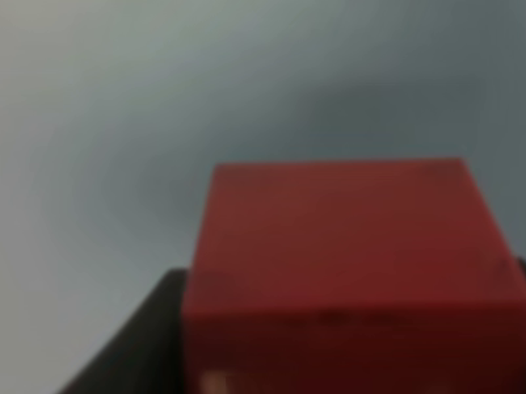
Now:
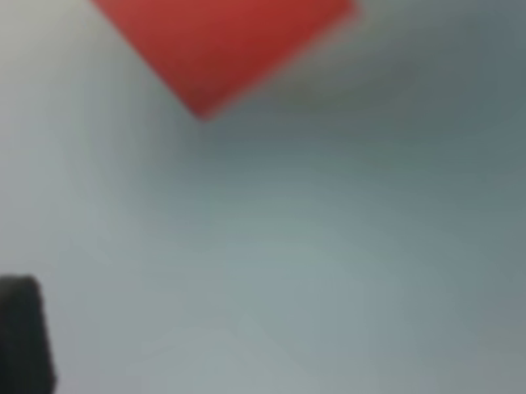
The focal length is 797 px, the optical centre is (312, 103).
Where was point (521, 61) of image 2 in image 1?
[401, 22]
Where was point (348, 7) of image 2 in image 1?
moved
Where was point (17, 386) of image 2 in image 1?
on the gripper
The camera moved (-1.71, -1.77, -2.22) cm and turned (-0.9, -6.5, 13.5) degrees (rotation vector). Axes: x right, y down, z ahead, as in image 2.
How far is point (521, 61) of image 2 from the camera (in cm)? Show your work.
Same point in image 1: (401, 22)
Lens distortion: small
Corrected for the turn = (401, 22) rotated by (0.9, 6.5, -13.5) degrees = (470, -22)
Shift in y = -22 − 61 = -83 px
Pixels from centre = -22 − 103 = -125 px
Depth = (focal length × move down − pixels from centre × move ahead) ÷ shift = (797 × (-1.77) − (-125) × (-2.22)) ÷ (-83) = (-1410.69 − 277.5) ÷ (-83) = -1688.19 ÷ (-83) = 20.3 cm
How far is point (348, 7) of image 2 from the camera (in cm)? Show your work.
Same point in image 1: it moved, so can't triangulate
Depth ≈ 16.2 cm
